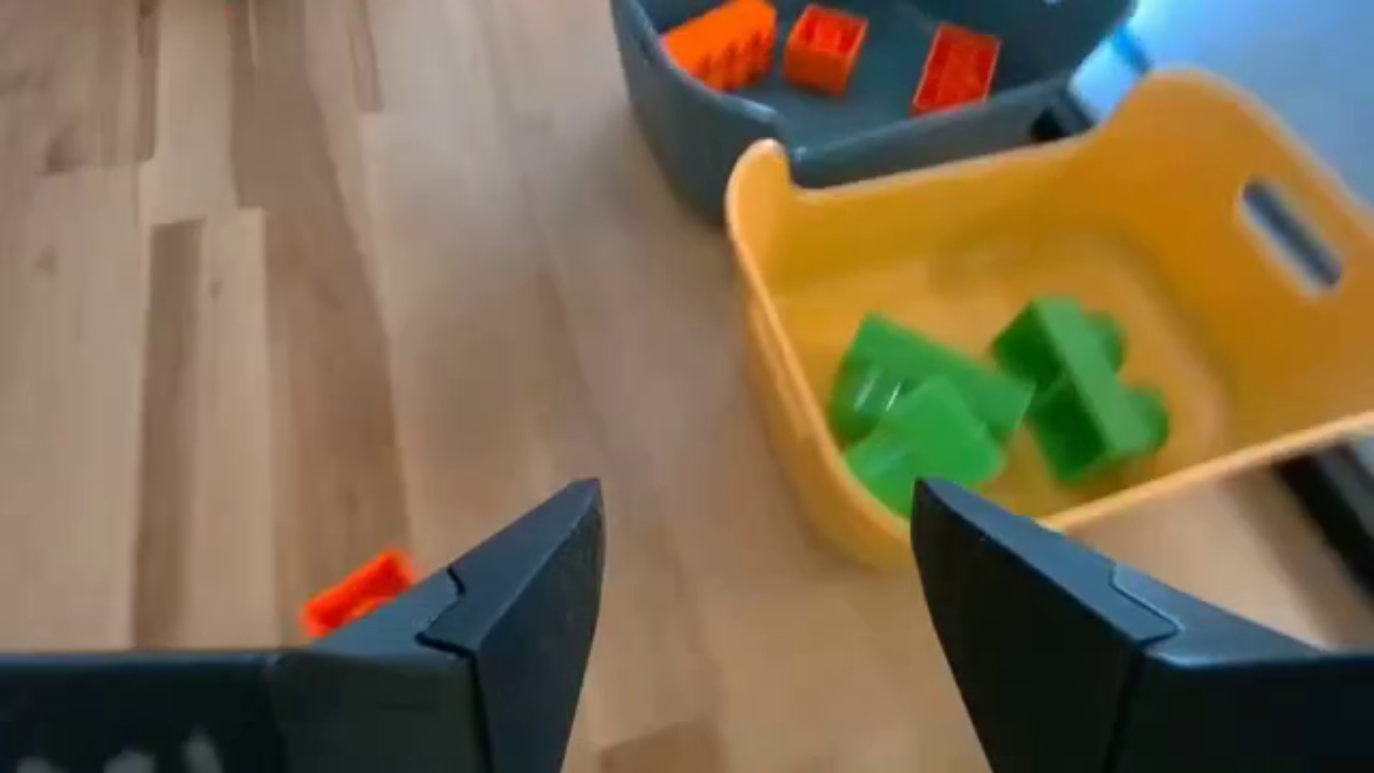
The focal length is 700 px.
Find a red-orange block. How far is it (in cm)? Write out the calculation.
Position in the image: (827, 31)
Edge pixels: (788, 37), (856, 59)
Size in the image = √((856 − 788)² + (59 − 37)²) = 71 px
Physical size ≈ 3.4 cm
Distance = focal length × physical size ÷ size in the image = 700 × 3.4 ÷ 71 = 33.5 cm
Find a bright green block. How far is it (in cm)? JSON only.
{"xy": [928, 441], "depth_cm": 19.7}
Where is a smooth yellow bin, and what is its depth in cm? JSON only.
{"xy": [1104, 217], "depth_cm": 29.6}
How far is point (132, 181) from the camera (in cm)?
30.5
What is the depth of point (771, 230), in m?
0.252
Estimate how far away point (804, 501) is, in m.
0.245
